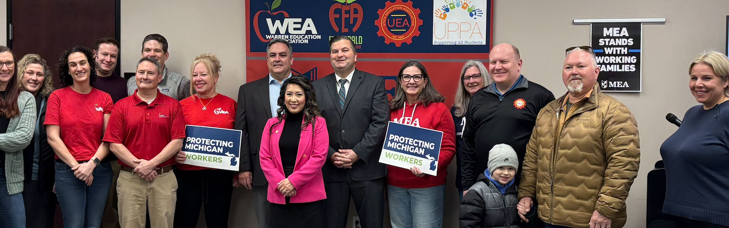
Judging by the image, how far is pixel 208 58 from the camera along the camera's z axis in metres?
3.76

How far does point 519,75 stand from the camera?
3267mm

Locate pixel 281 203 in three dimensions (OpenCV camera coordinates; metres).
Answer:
(-0.51, 0.55, 3.23)

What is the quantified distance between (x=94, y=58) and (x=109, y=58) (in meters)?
0.36

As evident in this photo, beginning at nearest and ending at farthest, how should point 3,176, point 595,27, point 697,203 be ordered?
point 697,203, point 3,176, point 595,27

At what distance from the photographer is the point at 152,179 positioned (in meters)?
3.38

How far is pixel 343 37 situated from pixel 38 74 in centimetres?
200

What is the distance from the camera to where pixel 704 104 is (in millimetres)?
2587

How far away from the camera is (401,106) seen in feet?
11.7

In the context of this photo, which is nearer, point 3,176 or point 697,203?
point 697,203

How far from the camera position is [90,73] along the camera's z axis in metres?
3.38

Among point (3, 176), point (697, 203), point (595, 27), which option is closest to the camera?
point (697, 203)

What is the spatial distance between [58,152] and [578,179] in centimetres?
297

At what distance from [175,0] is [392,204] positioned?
2410 millimetres

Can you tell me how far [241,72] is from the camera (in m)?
4.22

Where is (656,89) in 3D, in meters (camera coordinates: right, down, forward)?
(2.09, -0.17, 3.89)

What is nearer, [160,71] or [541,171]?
[541,171]

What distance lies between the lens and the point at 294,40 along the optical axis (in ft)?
13.7

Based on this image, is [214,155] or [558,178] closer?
[558,178]

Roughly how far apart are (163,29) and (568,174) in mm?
3257

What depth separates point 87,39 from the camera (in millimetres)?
4264

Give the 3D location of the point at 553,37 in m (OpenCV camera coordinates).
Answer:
(1.38, -0.56, 3.97)

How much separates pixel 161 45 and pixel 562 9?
296 centimetres
